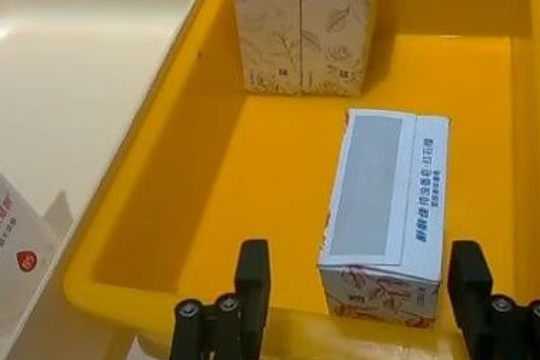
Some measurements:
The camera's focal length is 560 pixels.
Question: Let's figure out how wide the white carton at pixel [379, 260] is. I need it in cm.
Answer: about 3.4 centimeters

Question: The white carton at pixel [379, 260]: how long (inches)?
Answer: about 2.6 inches

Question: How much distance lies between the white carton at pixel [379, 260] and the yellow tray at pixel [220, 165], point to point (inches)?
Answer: about 6.9 inches

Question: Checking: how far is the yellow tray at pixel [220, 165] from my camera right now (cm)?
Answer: about 31.3 centimeters

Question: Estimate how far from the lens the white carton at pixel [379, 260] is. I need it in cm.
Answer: about 15.7 centimeters

